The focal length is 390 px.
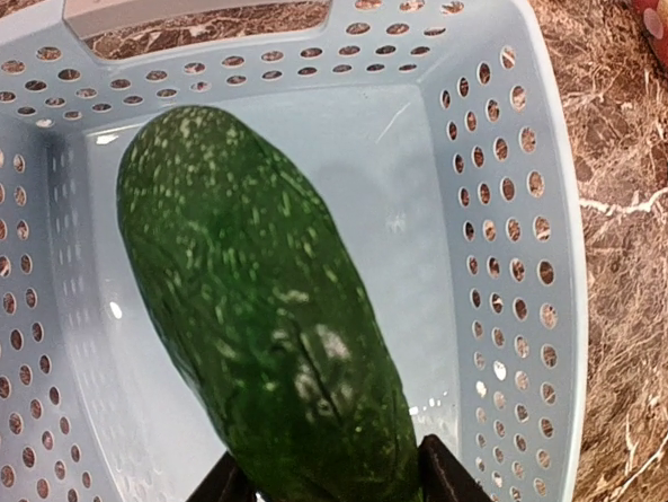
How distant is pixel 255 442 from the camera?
0.06 meters

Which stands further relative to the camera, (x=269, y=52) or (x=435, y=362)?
(x=435, y=362)

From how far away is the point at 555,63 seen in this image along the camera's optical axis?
0.20 meters

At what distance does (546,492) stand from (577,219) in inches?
4.43

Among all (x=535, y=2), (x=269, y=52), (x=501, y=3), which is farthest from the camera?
(x=535, y=2)

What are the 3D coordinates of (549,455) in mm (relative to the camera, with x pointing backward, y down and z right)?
(-120, 79, 84)

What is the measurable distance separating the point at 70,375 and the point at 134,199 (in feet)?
0.49

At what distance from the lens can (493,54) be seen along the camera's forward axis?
0.387 ft

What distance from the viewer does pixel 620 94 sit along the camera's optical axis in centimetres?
20.9

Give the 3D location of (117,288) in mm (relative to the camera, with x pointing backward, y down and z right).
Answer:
(-155, 17, -97)

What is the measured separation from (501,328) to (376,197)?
0.261 feet

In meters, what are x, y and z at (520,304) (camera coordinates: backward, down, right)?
(-0.131, 0.020, 0.069)

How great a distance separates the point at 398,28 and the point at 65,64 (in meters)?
0.12

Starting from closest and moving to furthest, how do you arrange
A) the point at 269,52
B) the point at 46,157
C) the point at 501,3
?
1. the point at 501,3
2. the point at 269,52
3. the point at 46,157

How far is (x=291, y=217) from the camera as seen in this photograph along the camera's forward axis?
55mm

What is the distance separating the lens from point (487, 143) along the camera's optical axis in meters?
0.14

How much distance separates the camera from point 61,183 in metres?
0.15

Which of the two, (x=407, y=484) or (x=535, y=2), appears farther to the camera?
(x=535, y=2)

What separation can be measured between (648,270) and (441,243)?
182 mm

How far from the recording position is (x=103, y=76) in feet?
0.36

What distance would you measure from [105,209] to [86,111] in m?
0.04

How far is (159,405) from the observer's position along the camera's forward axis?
0.521ft

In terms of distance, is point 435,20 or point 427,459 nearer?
point 427,459
